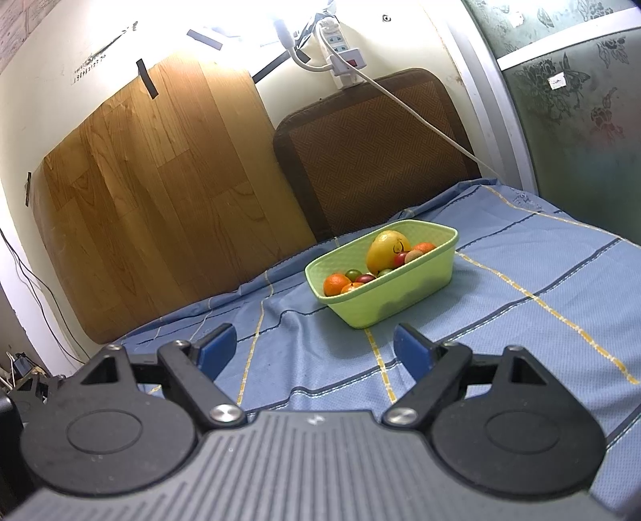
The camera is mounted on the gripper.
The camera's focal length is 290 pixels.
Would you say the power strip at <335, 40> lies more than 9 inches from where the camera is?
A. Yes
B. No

A.

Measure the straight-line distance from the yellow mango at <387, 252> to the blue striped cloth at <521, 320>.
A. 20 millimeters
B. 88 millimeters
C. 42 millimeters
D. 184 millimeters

D.

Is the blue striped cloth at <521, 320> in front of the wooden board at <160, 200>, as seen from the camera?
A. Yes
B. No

A.

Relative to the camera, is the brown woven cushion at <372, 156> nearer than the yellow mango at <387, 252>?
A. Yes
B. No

B.

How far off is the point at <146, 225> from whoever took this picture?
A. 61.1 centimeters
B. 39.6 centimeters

A.

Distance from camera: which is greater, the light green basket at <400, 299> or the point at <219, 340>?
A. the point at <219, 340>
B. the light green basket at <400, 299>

B.

